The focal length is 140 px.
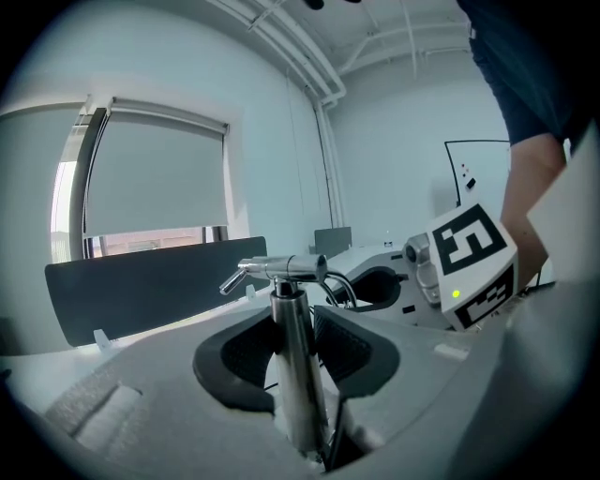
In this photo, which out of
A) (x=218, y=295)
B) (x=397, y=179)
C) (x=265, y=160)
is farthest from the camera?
(x=397, y=179)

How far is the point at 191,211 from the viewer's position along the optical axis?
23.64 inches

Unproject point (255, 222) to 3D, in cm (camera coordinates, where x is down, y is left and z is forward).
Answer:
(-8.0, 22.7, 71.0)

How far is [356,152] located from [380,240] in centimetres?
111.2

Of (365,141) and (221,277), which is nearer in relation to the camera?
(221,277)

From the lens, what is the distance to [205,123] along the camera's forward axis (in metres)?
0.62

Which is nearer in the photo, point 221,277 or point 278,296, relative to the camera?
point 278,296

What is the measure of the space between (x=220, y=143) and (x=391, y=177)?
5.483 ft

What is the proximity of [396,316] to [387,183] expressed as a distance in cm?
173.6

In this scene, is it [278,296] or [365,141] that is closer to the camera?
[278,296]

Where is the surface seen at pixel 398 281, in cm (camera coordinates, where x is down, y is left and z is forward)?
(4.7, -10.6, 13.0)

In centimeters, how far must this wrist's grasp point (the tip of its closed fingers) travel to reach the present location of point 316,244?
87.3

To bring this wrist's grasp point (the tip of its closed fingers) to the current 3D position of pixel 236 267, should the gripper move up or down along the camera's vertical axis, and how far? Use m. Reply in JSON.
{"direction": "down", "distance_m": 0.063}

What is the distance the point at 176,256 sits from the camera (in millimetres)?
360

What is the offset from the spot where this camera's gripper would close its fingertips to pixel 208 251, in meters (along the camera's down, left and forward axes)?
(-0.006, 0.325, 0.334)

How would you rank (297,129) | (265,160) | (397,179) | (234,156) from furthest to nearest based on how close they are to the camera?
1. (397,179)
2. (297,129)
3. (265,160)
4. (234,156)

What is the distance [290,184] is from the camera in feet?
3.21

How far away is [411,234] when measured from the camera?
4.376ft

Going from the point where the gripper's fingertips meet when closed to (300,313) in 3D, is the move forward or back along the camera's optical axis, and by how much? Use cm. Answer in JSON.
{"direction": "back", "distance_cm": 2.1}

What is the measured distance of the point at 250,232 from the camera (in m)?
0.68

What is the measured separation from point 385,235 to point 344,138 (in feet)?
4.38

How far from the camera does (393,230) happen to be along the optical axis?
4.684ft

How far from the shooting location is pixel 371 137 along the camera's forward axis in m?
1.40

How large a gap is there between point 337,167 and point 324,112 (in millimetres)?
877

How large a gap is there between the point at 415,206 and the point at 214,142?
1.90m

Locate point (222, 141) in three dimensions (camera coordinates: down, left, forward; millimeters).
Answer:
(-624, 492, 739)

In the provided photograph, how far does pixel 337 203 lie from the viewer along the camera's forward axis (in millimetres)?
1492
